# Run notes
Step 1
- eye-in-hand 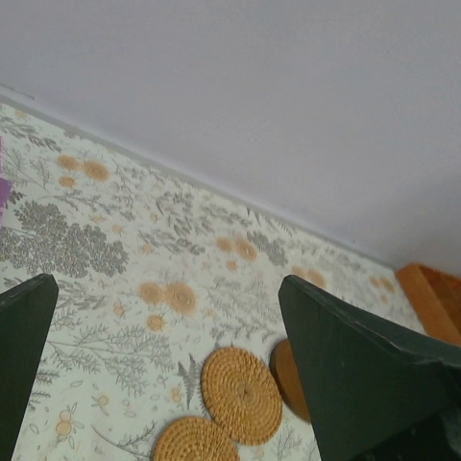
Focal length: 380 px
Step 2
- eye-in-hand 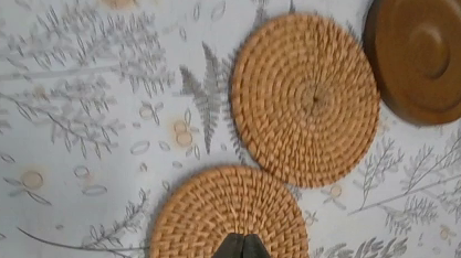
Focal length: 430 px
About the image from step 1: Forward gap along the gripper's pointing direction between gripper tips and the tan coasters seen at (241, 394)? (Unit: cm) 4.8
